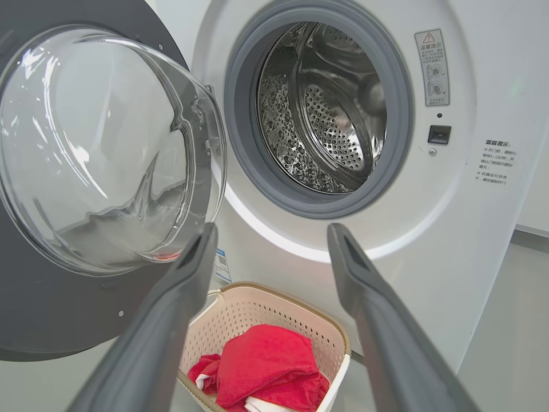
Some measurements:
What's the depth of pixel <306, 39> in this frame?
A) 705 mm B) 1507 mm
A
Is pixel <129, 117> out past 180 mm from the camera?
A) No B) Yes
B
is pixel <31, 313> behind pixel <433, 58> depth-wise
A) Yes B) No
B
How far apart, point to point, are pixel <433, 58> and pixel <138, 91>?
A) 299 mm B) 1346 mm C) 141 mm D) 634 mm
A
